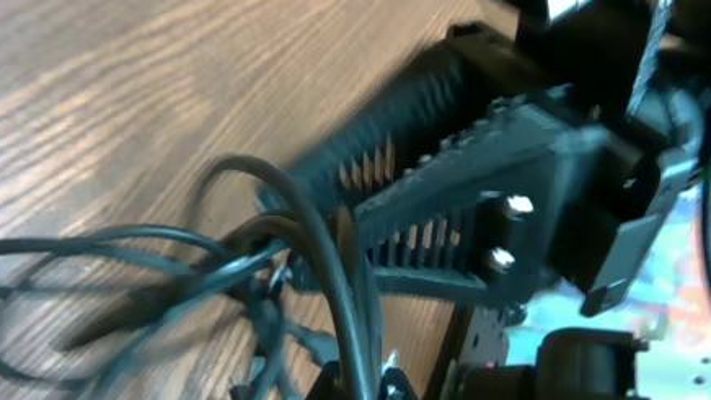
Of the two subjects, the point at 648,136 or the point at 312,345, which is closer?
the point at 648,136

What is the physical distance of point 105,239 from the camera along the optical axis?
0.962ft

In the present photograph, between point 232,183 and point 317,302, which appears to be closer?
point 232,183

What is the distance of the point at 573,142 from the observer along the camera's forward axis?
0.137m

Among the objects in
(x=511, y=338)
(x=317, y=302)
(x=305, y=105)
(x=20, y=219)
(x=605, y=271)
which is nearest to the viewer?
(x=605, y=271)

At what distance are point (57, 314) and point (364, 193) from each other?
188mm

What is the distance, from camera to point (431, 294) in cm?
16.4

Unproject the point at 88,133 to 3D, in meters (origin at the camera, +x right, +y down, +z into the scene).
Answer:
(-0.150, -0.038, 0.302)

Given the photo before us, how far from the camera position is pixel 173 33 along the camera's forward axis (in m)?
0.363

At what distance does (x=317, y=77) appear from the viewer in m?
0.462

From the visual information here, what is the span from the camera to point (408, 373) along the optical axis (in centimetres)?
45.1

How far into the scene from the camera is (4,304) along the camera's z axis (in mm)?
251

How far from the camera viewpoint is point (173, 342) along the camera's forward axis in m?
0.307

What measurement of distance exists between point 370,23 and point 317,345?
33.4cm

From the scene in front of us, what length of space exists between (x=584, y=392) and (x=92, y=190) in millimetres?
335

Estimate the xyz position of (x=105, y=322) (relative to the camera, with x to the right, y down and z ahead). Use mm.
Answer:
(-132, 65, 282)

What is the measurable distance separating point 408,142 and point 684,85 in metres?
0.088

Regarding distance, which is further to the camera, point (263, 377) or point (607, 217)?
point (263, 377)

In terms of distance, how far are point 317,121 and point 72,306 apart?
24.0 centimetres

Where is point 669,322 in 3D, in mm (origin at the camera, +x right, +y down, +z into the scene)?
(626, 244, 1028)

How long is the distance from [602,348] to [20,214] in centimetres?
37.2

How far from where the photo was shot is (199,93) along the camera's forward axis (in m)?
0.366

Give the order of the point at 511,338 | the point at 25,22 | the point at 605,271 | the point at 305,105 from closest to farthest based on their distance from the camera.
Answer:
the point at 605,271 < the point at 25,22 < the point at 305,105 < the point at 511,338
